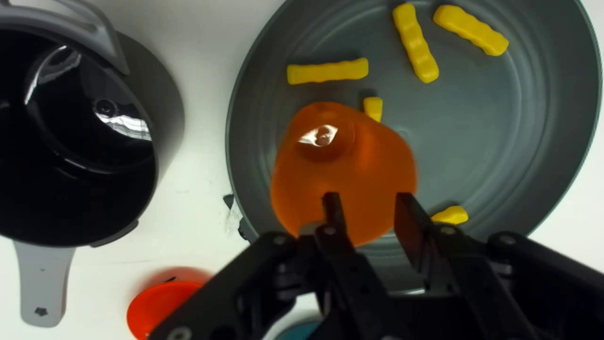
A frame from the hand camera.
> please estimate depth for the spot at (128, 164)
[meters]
About 0.254 meters
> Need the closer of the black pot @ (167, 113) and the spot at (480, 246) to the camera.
The spot at (480, 246)
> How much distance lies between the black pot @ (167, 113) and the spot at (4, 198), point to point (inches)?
About 4.2 inches
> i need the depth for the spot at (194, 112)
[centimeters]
About 24.2 centimeters
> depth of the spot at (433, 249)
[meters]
About 0.120 meters
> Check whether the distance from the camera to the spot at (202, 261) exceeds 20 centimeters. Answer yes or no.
Yes
